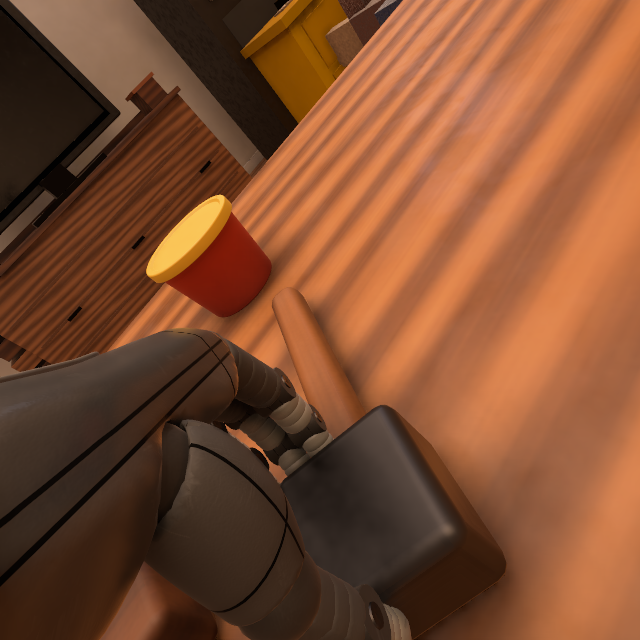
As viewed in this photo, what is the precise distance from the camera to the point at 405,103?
16.29 inches

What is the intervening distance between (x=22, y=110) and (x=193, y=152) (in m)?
0.903

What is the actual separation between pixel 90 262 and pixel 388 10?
78.07 inches

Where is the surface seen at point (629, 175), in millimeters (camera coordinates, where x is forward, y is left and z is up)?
(194, -143, 67)

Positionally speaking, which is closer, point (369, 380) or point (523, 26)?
point (369, 380)

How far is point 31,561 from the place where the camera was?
0.046 metres

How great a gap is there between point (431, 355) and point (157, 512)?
0.515 feet

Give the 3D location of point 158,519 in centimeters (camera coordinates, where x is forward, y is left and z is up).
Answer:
(7.0, 2.7, -3.3)

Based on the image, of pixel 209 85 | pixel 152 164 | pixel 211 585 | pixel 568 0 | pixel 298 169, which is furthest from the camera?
pixel 209 85

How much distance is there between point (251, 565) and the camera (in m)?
0.074

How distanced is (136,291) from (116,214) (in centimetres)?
46.6

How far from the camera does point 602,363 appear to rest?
0.151m

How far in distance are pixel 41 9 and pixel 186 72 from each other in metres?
0.965

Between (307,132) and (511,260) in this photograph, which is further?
(307,132)

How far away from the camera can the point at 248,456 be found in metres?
0.081

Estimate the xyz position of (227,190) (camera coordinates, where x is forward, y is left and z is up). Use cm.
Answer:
(282.2, 62.2, 87.1)

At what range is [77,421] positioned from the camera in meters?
0.059

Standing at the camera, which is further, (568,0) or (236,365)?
(568,0)

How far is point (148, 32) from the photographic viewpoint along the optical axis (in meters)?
3.138

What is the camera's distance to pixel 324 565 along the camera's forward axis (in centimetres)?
12.5

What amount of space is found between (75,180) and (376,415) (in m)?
2.741

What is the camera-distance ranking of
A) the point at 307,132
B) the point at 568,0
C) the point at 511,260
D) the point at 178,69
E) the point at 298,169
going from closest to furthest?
the point at 511,260 → the point at 568,0 → the point at 298,169 → the point at 307,132 → the point at 178,69

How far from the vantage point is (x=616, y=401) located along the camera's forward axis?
14.1cm
